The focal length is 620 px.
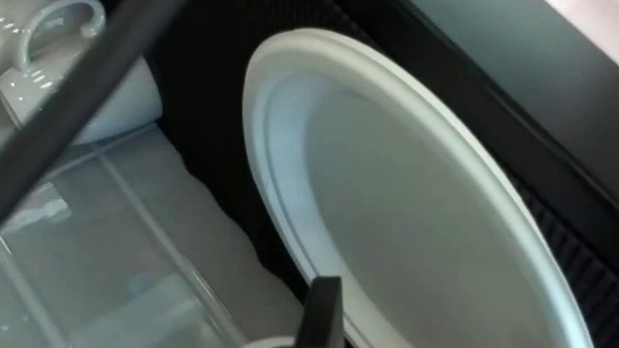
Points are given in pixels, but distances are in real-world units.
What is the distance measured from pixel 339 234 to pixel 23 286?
29.9 cm

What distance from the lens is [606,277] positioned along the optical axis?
182mm

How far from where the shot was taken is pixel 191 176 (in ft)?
1.86

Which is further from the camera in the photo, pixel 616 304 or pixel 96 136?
pixel 96 136

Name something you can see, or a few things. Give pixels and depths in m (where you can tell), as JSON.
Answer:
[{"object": "black cable", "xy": [43, 132]}, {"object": "white plate", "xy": [433, 226], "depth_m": 0.237}]

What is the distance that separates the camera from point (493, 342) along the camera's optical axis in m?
0.24

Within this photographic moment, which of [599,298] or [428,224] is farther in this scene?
[428,224]

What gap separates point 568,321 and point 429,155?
0.07 meters

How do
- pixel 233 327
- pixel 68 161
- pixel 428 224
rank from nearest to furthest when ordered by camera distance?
pixel 428 224
pixel 233 327
pixel 68 161

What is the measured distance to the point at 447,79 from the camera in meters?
0.21

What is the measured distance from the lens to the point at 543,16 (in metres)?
0.21

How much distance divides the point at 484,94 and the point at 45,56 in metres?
0.41

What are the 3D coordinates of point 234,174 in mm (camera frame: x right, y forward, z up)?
(-54, 470, -1)

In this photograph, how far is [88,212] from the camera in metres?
0.54

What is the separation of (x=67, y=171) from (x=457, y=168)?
454 mm

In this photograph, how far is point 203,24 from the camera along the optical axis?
0.37m

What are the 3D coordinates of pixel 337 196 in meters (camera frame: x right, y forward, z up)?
(0.014, 0.305, -0.011)

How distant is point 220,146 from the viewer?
18.27 inches
